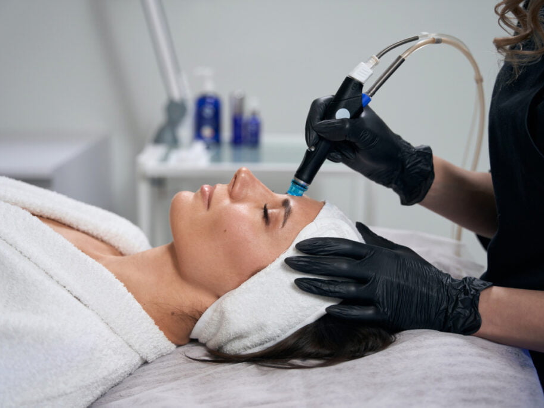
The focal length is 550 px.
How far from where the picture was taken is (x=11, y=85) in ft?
8.05

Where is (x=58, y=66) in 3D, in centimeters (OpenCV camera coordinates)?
(-95, -61, 243)

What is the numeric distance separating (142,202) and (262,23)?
999 millimetres

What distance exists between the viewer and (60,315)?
0.91m

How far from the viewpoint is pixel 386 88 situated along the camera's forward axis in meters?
2.47

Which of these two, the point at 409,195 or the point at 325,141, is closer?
the point at 325,141

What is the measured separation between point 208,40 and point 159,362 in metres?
1.71

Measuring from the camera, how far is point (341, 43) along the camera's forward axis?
243 centimetres

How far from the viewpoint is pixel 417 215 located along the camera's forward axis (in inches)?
102

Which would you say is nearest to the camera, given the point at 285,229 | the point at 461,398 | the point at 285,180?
the point at 461,398

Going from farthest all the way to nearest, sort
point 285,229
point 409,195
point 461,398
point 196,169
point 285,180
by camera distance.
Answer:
point 285,180
point 196,169
point 409,195
point 285,229
point 461,398

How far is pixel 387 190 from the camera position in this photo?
8.45ft

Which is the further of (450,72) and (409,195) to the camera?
(450,72)

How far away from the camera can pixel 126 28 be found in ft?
7.83

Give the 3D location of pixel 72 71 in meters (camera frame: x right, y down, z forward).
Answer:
(-0.88, -0.59, 2.44)

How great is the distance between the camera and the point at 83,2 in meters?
2.36

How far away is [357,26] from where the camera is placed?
2.41 m

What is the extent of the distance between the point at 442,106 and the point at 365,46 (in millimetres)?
448

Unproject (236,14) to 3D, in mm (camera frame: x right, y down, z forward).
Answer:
(-155, -821, 2383)

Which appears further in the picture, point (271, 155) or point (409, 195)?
point (271, 155)

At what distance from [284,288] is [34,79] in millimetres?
1965

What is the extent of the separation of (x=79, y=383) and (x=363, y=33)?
1.99m

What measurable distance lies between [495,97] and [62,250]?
0.92 m
